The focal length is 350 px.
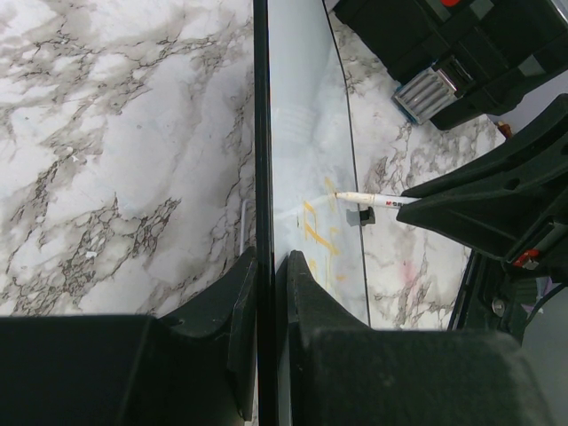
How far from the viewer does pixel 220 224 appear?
1.152ft

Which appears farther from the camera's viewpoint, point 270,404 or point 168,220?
point 168,220

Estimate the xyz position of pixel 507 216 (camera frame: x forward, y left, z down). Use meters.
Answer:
(0.226, -0.145, 0.000)

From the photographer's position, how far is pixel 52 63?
1.022 ft

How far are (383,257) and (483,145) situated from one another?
1.202 ft

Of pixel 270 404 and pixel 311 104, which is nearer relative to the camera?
pixel 270 404

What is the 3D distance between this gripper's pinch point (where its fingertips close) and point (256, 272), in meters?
0.03

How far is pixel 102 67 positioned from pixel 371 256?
36.3 cm

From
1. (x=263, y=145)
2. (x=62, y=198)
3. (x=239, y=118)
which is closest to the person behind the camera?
(x=263, y=145)

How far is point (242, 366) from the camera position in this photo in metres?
0.09

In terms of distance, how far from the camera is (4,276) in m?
0.26

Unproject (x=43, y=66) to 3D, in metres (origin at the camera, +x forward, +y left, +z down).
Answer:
(0.307, 0.217, -0.135)

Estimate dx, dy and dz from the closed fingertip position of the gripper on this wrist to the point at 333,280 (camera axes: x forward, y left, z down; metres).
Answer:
(0.078, -0.037, 0.022)

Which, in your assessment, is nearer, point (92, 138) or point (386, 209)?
point (92, 138)

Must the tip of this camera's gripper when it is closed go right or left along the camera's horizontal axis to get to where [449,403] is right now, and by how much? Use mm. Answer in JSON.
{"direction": "right", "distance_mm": 21}

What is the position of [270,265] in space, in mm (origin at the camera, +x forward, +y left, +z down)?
(123, 6, 17)

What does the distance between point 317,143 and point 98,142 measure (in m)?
0.21

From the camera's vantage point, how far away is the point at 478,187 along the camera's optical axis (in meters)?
0.22

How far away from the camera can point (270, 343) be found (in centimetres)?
11.0

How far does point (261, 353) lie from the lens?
109 mm

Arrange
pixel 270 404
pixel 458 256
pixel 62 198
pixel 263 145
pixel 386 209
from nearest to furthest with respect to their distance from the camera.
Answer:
pixel 270 404 → pixel 263 145 → pixel 62 198 → pixel 386 209 → pixel 458 256

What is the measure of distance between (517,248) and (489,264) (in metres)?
0.36

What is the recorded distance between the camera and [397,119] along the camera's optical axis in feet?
1.77

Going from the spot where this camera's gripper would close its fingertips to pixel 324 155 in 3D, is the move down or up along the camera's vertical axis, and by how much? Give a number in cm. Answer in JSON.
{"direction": "up", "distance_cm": 6.2}

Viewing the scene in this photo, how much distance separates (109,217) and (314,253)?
8.08 inches

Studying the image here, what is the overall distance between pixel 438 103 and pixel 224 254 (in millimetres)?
395

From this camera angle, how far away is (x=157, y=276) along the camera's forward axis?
309 millimetres
